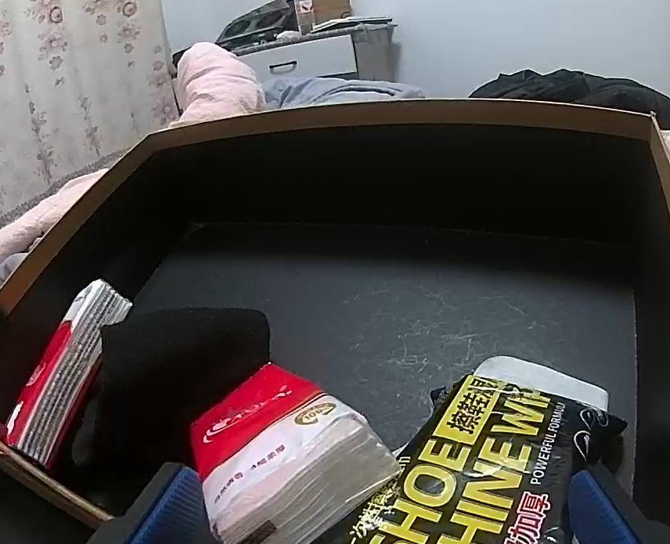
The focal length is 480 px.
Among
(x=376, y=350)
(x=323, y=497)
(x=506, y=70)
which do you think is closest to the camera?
(x=323, y=497)

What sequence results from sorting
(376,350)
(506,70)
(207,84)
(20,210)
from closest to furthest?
(376,350) → (207,84) → (20,210) → (506,70)

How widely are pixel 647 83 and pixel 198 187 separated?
2.191 meters

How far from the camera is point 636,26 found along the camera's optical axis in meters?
1.643

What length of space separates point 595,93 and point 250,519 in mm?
1063

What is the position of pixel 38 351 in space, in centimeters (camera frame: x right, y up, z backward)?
(-18.8, -4.3, -26.3)

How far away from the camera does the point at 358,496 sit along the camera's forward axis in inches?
5.24

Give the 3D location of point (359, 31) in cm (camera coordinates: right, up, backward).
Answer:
(8.0, 98.5, -181.0)

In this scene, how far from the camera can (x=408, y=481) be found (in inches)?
5.28

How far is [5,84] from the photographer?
4.379ft

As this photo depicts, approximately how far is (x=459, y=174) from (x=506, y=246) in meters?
0.051

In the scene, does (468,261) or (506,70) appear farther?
(506,70)

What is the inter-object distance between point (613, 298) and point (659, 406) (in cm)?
9.0

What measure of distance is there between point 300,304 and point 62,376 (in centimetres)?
13.9

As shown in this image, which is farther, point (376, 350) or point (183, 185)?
point (183, 185)

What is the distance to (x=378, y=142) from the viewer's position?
0.278 m

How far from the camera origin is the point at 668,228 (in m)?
0.176

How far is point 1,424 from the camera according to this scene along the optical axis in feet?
0.750

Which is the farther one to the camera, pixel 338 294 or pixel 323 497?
pixel 338 294

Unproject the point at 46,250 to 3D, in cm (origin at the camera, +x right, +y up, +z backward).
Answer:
(-18.2, 2.0, -26.9)

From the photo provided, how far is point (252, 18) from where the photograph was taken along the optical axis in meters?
2.147

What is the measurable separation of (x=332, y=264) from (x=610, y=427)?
0.622ft

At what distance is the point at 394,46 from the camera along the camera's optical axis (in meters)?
2.128
